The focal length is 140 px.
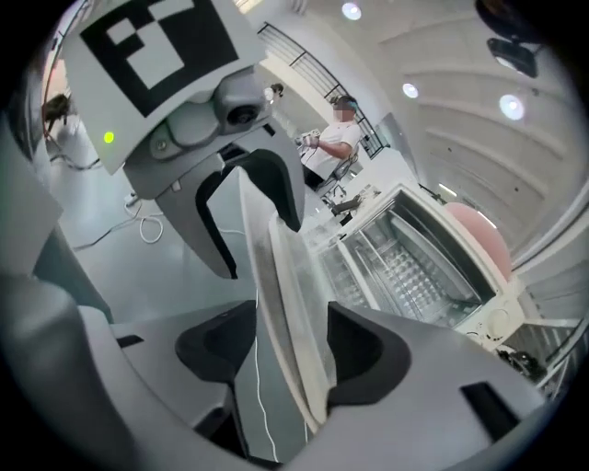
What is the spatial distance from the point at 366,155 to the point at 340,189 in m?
1.832

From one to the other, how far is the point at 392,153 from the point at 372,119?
1.528m

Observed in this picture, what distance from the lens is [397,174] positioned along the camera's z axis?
147.01 inches

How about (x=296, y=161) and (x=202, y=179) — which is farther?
(x=296, y=161)

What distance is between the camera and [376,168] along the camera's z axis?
4.471 meters

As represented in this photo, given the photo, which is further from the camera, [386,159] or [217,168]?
[386,159]

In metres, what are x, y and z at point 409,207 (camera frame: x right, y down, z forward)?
(0.291, -0.064, 0.284)

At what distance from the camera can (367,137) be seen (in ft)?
14.899

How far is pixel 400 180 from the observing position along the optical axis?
286mm

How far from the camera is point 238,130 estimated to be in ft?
0.303

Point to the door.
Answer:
[290, 314]

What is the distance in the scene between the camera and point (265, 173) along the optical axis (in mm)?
137

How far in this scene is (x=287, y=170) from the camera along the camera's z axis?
127mm

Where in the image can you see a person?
[337,138]

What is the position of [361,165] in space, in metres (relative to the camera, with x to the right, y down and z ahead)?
(2.808, -2.824, 5.082)

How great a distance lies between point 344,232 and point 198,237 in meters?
0.344

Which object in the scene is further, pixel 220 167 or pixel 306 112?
pixel 306 112

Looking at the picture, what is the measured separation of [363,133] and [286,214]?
6435 millimetres

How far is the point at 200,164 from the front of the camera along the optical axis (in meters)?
0.089
